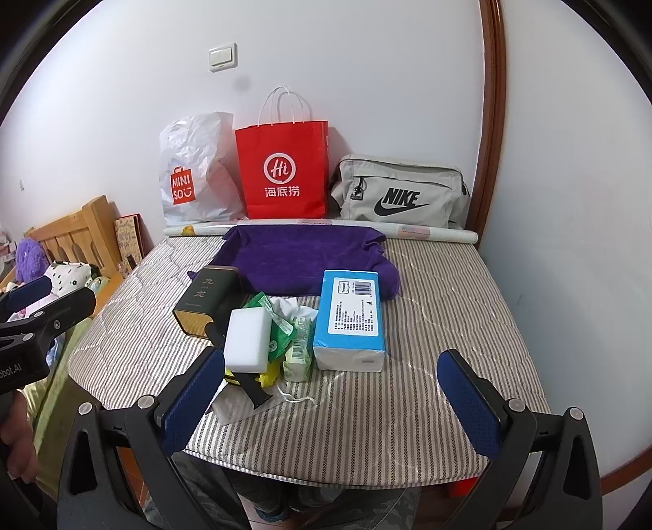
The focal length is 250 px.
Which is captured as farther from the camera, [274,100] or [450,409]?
[274,100]

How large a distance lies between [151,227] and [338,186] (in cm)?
78.4

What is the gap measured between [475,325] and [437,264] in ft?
0.605

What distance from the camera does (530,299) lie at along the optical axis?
484 millimetres

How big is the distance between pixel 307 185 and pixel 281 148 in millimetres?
120

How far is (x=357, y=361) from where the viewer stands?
1.016 feet

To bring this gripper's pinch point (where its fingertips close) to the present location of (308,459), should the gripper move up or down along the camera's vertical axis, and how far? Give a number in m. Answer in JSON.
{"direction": "down", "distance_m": 0.172}

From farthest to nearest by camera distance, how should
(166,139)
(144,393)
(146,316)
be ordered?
1. (166,139)
2. (146,316)
3. (144,393)

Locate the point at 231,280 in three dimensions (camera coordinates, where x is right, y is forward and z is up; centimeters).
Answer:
(-16.7, 39.8, -0.5)

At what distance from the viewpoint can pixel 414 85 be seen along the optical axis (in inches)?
20.83

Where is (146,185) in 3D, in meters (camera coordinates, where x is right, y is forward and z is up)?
(-0.703, 0.715, 0.351)

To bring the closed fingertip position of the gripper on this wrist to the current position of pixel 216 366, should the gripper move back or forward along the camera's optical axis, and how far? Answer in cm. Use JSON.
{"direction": "back", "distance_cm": 3.4}

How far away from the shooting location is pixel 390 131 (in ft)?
2.048

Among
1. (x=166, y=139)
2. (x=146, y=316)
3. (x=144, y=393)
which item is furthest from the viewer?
(x=166, y=139)

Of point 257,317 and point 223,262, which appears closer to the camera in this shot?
point 257,317

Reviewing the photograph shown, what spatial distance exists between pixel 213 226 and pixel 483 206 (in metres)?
0.825

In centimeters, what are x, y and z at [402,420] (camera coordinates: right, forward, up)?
(9.0, 27.0, -18.0)

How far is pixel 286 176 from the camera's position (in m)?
0.607

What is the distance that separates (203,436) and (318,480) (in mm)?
153

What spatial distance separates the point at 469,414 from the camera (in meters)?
0.072

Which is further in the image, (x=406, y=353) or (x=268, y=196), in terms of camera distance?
(x=268, y=196)

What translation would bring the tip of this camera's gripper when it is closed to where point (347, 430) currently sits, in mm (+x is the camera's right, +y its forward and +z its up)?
(18, 134, -148)

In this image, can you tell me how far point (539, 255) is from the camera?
1.486ft

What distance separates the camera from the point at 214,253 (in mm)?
574

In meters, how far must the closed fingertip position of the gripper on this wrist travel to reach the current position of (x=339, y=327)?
0.190

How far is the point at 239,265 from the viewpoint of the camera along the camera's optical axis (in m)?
0.521

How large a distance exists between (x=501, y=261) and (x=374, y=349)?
1.920ft
